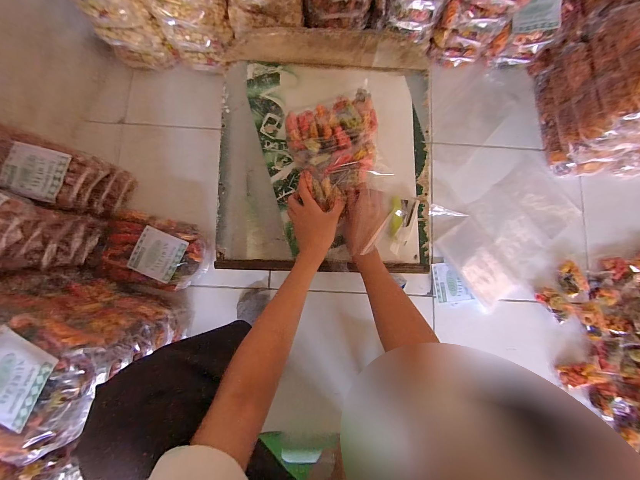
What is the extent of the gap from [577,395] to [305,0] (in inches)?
43.09

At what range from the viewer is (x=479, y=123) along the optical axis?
0.724 meters

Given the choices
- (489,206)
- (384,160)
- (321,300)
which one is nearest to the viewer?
(384,160)

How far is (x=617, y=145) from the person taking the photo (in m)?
0.611

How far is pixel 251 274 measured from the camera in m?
0.654

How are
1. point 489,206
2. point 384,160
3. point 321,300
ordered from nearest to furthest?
point 384,160 < point 321,300 < point 489,206

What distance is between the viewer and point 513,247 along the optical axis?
68.4 cm

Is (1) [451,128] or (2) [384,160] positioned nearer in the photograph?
(2) [384,160]

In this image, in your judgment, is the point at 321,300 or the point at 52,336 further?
the point at 321,300

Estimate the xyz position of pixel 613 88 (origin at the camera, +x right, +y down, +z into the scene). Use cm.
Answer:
(58.8, -30.4, 54.5)

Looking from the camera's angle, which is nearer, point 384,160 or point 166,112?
point 384,160

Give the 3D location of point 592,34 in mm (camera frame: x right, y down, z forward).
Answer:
(586, -442, 586)

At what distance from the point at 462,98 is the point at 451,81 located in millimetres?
54

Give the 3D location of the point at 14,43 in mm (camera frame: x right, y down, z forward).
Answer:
(-599, -385, 531)

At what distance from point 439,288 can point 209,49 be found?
2.640 ft

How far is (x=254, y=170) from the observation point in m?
0.500

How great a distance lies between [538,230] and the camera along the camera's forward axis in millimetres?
688

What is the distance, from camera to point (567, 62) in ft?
2.113

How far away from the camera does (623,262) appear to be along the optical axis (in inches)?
26.44

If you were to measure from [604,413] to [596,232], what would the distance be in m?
0.424

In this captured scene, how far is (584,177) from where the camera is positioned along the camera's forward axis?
73.0cm

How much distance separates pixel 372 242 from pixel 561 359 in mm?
599

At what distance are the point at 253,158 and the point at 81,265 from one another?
0.443 meters
